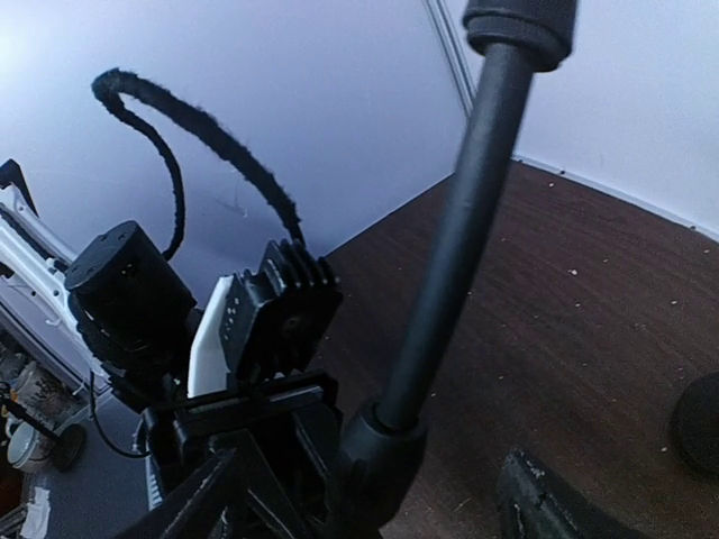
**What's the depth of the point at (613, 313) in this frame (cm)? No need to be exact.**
approx. 37 centimetres

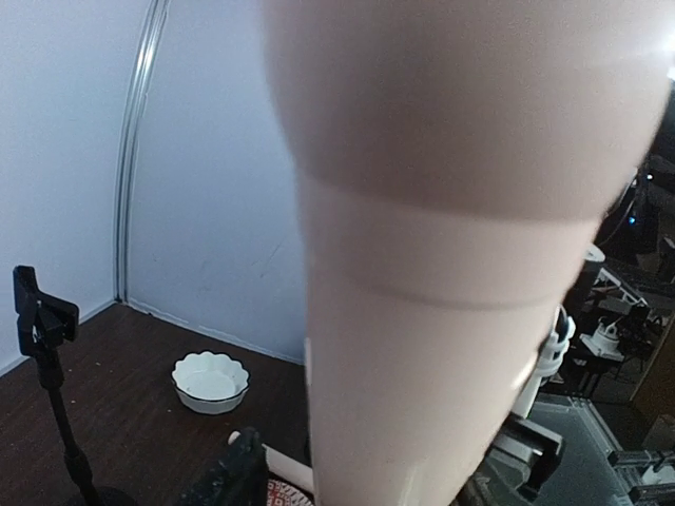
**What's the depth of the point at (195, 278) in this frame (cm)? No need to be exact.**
approx. 78 centimetres

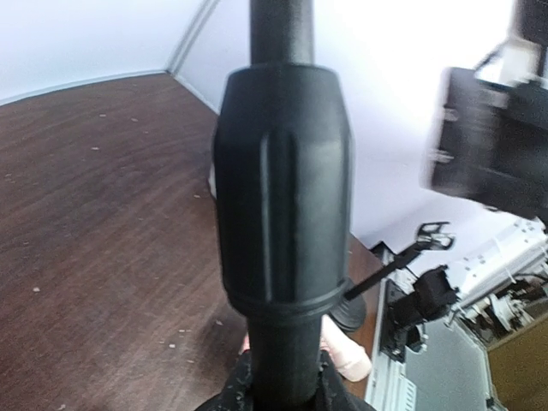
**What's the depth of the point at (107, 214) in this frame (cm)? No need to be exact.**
approx. 31 centimetres

